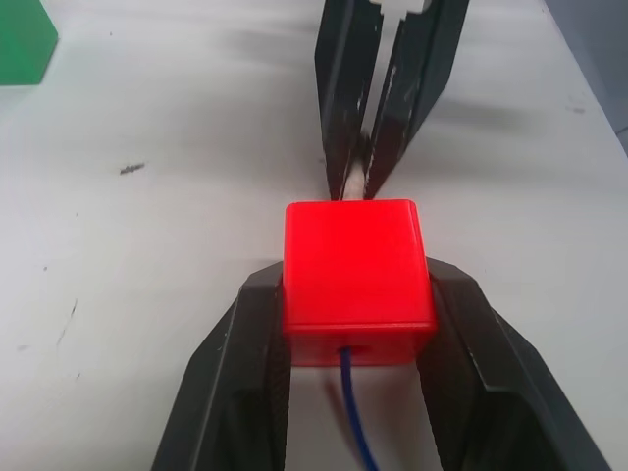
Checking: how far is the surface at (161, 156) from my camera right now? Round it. about 12 cm
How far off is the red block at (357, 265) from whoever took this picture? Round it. about 8 cm
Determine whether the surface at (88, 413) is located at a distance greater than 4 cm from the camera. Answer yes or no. yes
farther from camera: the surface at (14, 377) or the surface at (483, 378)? the surface at (14, 377)
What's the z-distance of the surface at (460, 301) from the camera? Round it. about 7 cm
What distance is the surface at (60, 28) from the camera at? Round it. about 15 cm
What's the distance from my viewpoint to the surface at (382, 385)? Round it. about 9 cm
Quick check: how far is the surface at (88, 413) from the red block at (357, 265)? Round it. about 7 cm
